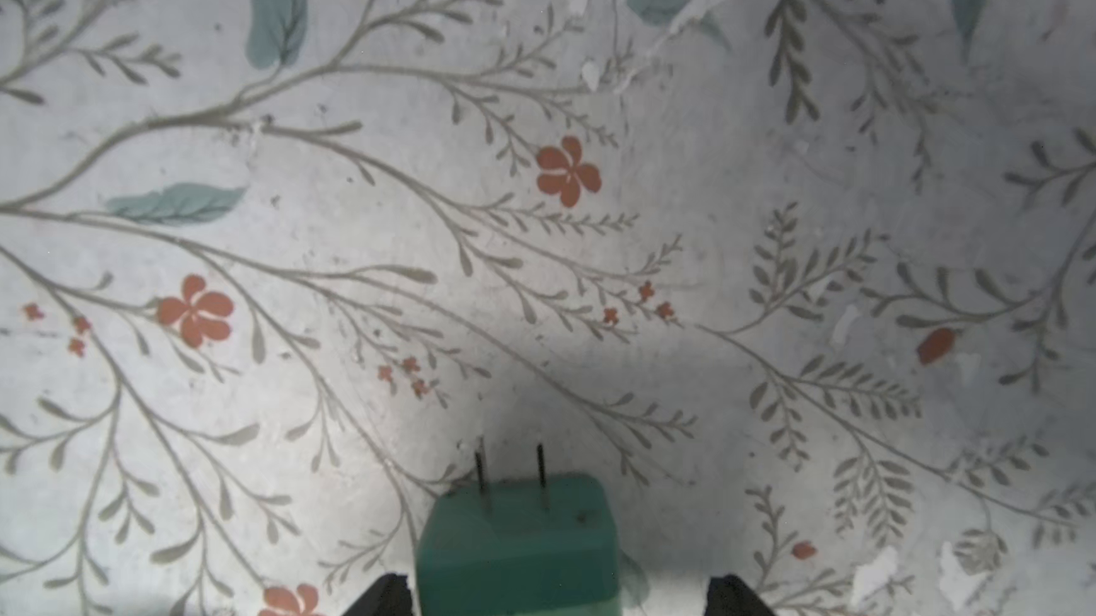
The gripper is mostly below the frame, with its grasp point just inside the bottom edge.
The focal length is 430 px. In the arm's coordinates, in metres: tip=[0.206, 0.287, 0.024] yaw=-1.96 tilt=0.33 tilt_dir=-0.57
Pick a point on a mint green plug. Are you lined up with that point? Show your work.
Mint green plug: pixel (520, 599)
Going straight down, the gripper lands at: (571, 599)
Error right in the image: about -0.011 m
Error up in the image: about 0.008 m
Image right, in the arm's axes = (cos(yaw), sin(yaw)) = (cos(-1.96), sin(-1.96)) = (-0.379, -0.925)
Image up, in the arm's axes = (-sin(yaw), cos(yaw)) = (0.925, -0.379)
Move = error right * image right + error up * image up = -0.011 * (-0.379, -0.925) + 0.008 * (0.925, -0.379) = (0.012, 0.007) m
Goal = tip + move = (0.206, 0.287) + (0.012, 0.007) = (0.218, 0.294) m
Length of the move = sqrt(0.012^2 + 0.007^2) = 0.014 m
Lined up (within 0.02 m)? 0.014 < 0.02, so yes
